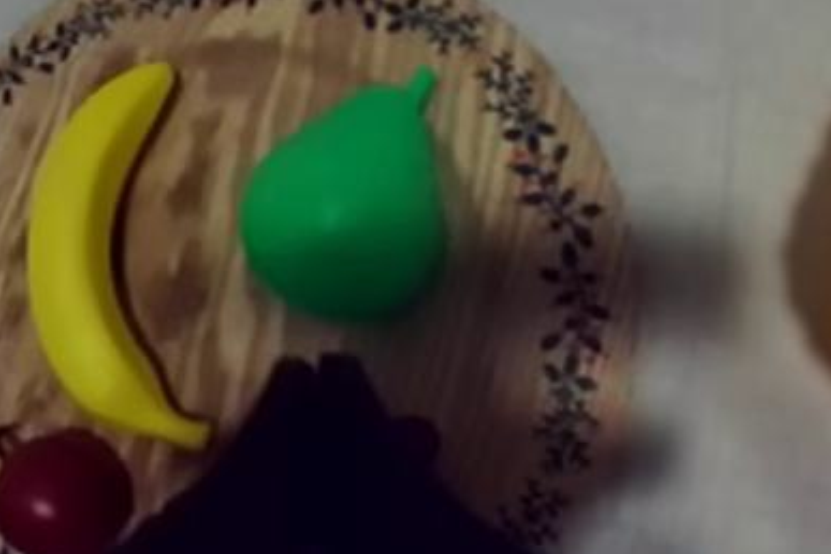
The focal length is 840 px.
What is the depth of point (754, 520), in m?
0.25
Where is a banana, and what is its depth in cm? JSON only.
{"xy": [91, 284], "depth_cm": 28.9}
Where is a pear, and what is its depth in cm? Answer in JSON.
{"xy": [346, 213], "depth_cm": 26.0}
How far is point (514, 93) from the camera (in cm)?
29.5
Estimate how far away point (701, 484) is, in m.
0.26
